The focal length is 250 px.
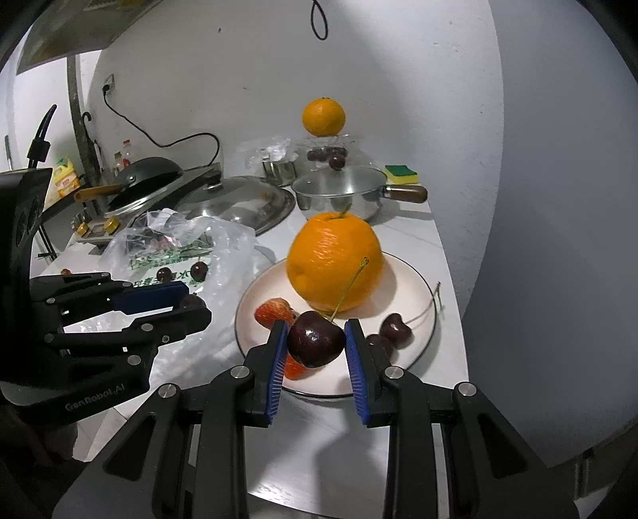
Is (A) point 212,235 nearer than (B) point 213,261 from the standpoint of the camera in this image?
No

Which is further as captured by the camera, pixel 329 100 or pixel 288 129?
pixel 288 129

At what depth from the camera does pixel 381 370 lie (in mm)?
82

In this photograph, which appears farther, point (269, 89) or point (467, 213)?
point (467, 213)

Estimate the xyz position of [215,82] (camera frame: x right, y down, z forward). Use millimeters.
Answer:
(-312, -555, 568)

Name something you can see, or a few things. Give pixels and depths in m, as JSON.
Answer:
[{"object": "black pan", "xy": [148, 168], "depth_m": 0.577}, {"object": "stemmed cherry", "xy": [316, 339], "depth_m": 0.109}]

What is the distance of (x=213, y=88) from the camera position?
0.582 metres

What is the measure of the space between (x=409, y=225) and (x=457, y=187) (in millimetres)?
350

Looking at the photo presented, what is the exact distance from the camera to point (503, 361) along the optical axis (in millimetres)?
325

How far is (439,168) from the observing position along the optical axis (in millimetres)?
577

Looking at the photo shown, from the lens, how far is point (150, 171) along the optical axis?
0.580m

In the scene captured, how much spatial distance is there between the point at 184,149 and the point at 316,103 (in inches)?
21.92

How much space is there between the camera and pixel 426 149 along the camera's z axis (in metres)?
0.559

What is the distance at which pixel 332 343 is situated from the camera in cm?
11.0

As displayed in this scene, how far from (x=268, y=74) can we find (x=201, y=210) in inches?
17.59

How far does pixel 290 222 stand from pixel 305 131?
13.41 inches

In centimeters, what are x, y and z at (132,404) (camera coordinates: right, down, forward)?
(-19.0, 14.8, 16.7)

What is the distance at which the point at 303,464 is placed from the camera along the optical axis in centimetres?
13.3
